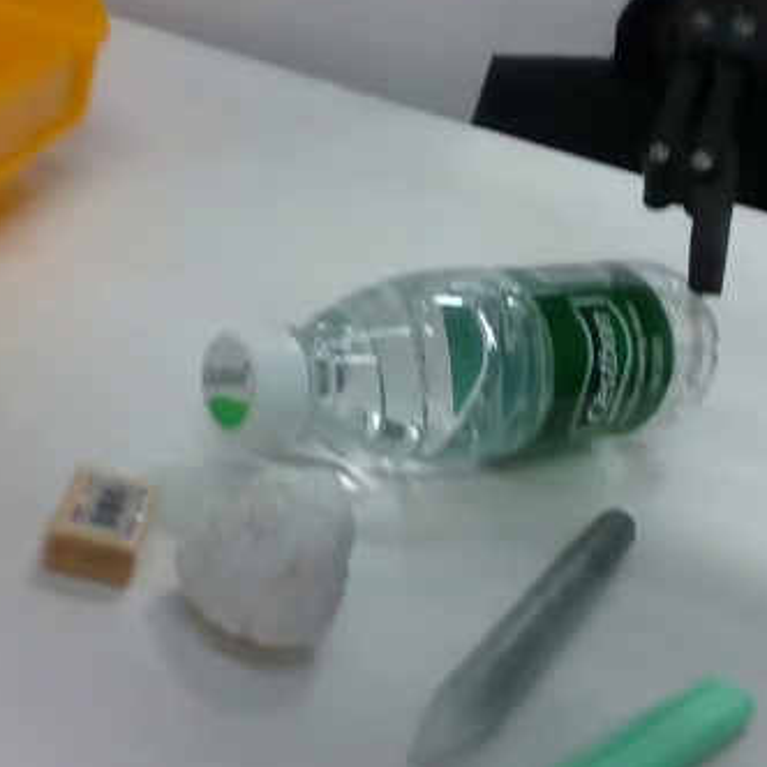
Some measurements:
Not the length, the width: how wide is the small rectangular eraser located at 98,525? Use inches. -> 0.9 in
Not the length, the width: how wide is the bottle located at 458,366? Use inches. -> 2.3 in
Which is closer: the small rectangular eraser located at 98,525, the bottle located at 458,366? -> The small rectangular eraser
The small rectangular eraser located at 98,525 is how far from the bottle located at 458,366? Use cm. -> 11.7 cm
